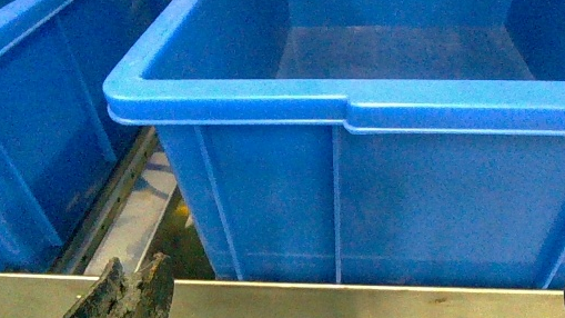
Seen from the wrist camera, the empty box at pixel (422, 116) is offset from the fingertips by 2.8 cm to the right.
Only counting the approach direction, the empty box at pixel (422, 116) is forward of the fingertip plane by 9.2 cm.
